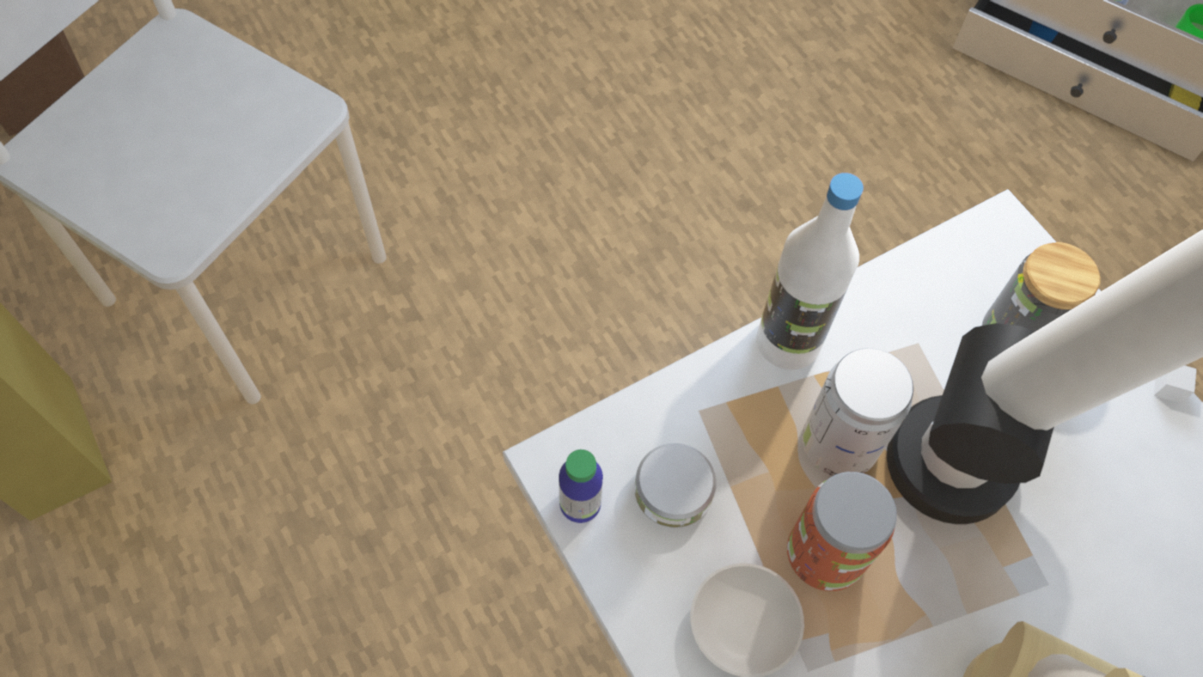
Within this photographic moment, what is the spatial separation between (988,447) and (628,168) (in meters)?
1.441

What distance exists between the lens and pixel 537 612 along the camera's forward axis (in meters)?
1.883

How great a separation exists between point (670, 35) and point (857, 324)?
1436 mm

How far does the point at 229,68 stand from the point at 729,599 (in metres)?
1.290

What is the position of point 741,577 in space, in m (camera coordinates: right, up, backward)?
(0.144, -0.245, -1.110)

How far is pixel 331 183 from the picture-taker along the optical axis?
2.301 m

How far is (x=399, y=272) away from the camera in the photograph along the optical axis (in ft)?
7.221

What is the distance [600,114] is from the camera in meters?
2.406

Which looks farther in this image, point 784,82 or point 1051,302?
point 784,82

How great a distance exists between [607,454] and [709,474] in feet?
0.383

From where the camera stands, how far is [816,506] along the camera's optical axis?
1.016 m

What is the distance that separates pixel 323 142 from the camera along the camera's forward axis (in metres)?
1.790

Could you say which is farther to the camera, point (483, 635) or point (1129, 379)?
point (483, 635)

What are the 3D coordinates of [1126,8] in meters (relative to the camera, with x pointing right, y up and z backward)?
(1.079, 0.679, -2.224)

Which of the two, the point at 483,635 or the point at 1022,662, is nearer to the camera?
the point at 1022,662

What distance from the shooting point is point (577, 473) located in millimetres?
1050

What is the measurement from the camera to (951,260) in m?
1.313

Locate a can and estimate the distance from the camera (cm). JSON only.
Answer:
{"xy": [674, 484], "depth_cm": 113.2}

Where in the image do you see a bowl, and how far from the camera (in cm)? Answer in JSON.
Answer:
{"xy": [747, 619], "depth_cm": 109.8}
